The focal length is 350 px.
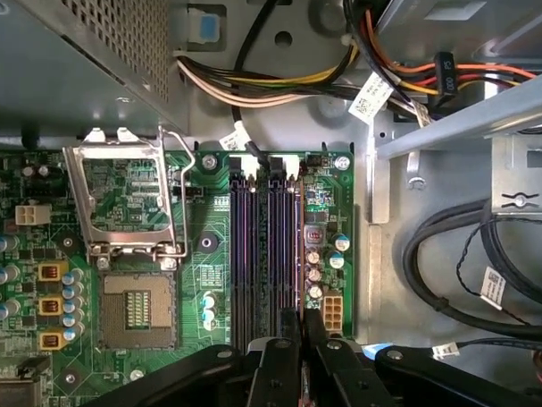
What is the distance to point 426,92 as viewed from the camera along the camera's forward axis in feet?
0.55

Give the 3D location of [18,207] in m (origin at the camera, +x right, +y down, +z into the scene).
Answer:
(-0.127, 0.002, 0.177)

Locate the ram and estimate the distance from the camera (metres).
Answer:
(300, 260), 0.184 metres

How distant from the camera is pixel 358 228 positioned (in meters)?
0.20

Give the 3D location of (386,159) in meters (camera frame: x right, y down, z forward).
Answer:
(0.064, -0.024, 0.195)

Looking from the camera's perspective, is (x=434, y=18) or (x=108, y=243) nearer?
(x=434, y=18)

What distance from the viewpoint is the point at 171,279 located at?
190mm

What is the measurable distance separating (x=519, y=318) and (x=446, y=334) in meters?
0.04

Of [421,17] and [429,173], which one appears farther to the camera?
[429,173]

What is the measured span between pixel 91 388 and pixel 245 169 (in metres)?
0.15

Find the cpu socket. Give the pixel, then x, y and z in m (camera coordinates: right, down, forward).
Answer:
[137, 308], at (-0.072, 0.057, 0.190)

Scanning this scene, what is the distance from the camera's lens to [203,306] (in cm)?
19.2

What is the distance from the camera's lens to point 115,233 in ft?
0.60

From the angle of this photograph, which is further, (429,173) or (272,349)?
(429,173)

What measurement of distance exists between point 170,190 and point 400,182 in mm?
130

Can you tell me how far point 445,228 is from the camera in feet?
0.64

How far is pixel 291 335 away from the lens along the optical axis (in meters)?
0.13

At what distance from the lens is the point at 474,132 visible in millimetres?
113

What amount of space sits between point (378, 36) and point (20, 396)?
10.17 inches
